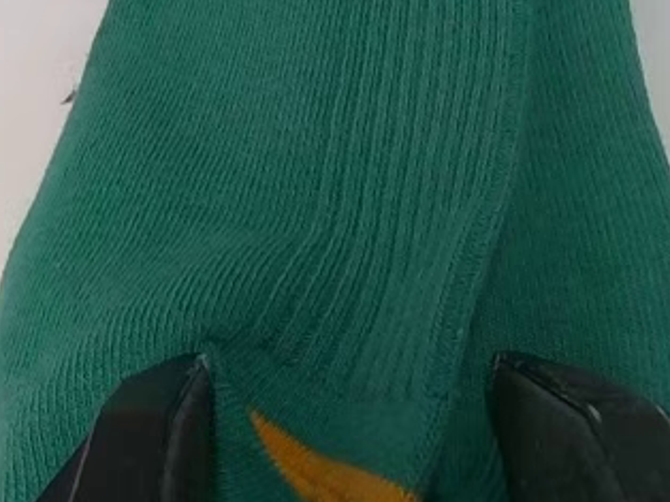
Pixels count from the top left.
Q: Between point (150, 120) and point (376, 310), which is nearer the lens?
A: point (376, 310)
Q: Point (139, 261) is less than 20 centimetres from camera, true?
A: yep
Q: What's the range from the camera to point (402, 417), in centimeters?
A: 9.4 centimetres
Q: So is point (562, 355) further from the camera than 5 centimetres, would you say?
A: yep
